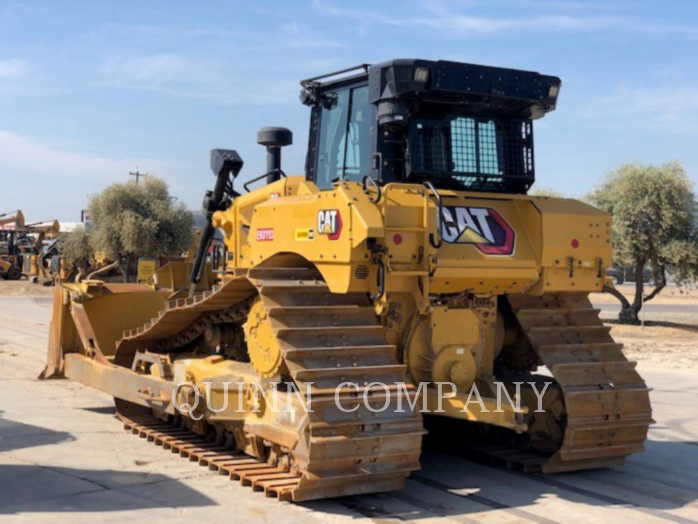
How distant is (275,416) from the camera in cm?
704

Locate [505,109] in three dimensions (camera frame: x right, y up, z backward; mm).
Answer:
(1484, 1438, -8492)

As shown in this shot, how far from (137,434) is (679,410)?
680 centimetres

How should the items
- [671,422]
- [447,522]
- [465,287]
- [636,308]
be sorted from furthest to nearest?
1. [636,308]
2. [671,422]
3. [465,287]
4. [447,522]

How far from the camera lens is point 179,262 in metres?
11.5

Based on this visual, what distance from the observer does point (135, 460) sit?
8133 millimetres

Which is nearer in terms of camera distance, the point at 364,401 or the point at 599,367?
the point at 364,401

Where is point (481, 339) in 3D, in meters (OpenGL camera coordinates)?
(1.18, -0.69, -8.00)

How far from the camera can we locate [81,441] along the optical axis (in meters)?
8.84

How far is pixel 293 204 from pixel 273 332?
123 centimetres

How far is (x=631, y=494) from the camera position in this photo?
7383 millimetres

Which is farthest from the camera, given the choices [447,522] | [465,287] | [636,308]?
[636,308]

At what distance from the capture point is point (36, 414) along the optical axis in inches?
402

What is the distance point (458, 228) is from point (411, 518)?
247 cm

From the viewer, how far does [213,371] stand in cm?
822

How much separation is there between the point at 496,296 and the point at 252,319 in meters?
2.20

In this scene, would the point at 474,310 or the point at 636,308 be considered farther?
the point at 636,308

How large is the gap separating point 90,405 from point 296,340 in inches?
204

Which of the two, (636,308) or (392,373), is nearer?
(392,373)

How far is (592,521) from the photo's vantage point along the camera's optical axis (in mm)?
6578

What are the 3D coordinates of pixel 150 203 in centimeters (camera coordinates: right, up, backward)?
(-796, 234, -3591)

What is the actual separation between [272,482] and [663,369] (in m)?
10.7

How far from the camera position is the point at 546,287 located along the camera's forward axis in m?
7.86
